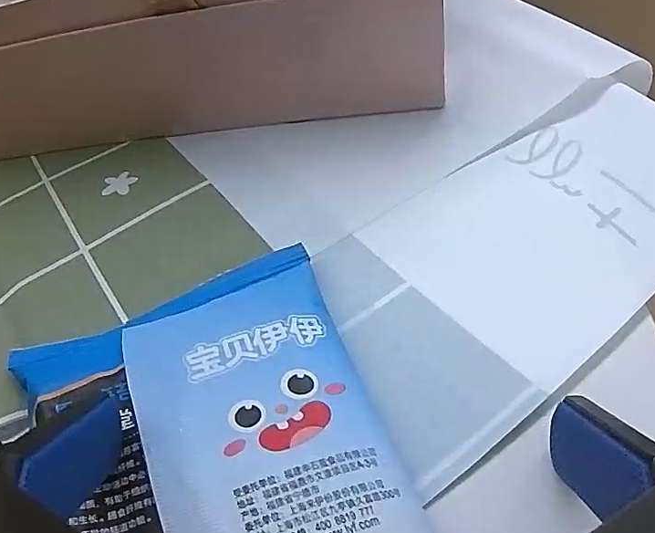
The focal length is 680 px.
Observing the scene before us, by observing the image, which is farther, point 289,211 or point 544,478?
point 289,211

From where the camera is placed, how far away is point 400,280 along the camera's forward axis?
0.190 m

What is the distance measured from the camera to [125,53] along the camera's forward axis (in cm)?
22.5

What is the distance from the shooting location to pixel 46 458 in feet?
0.319

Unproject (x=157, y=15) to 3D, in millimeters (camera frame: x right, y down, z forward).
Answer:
(-58, -85, 216)

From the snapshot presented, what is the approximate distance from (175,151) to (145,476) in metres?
0.135

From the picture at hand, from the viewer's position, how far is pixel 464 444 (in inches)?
6.05

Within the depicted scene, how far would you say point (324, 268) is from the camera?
7.71 inches

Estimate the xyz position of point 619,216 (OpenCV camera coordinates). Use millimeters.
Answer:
(90, -15, 197)

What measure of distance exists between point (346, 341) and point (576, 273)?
0.223ft

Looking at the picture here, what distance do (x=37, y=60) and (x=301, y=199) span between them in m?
0.112

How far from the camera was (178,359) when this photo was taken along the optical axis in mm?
160

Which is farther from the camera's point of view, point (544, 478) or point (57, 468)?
point (544, 478)

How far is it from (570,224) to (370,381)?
3.17 inches

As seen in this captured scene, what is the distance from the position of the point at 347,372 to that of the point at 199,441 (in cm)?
3.7

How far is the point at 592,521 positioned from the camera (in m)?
0.135

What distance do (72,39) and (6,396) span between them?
12.6cm

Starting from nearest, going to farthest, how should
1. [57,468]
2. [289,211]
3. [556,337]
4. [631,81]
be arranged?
[57,468], [556,337], [289,211], [631,81]

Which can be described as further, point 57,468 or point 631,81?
point 631,81

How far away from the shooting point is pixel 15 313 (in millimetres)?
197

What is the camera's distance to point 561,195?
205 mm

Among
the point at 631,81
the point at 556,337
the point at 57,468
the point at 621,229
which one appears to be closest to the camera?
the point at 57,468

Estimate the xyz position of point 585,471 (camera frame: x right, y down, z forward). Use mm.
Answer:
(47, 38, 115)
